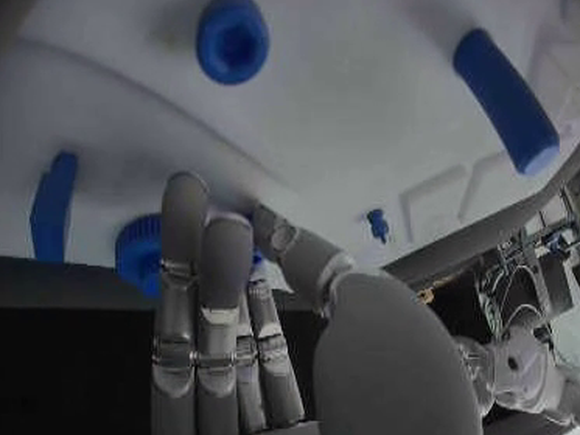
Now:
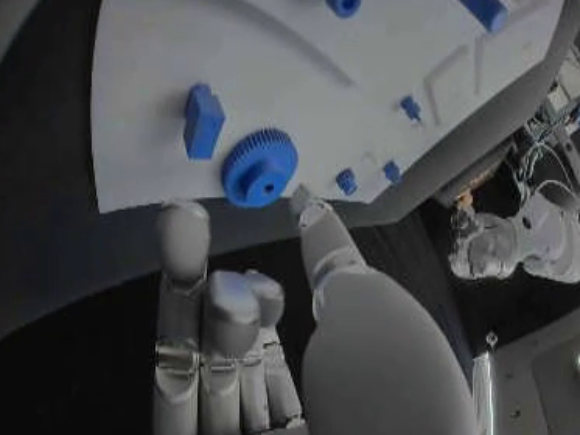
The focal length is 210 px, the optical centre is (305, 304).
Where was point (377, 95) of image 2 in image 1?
[332, 201]
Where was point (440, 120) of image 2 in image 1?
[411, 239]
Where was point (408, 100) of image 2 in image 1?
[376, 213]
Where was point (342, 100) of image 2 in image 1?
[281, 198]
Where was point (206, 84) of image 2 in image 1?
[73, 151]
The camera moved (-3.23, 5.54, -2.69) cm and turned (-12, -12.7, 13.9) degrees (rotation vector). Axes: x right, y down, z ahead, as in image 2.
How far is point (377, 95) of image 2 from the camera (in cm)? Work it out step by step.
Match in image 1: (332, 201)
Lens distortion: too large to triangulate
Estimated depth ≈ 13.5 cm
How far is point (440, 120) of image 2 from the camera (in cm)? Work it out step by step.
Match in image 1: (411, 239)
Lens distortion: too large to triangulate
Estimated depth ≈ 18.9 cm
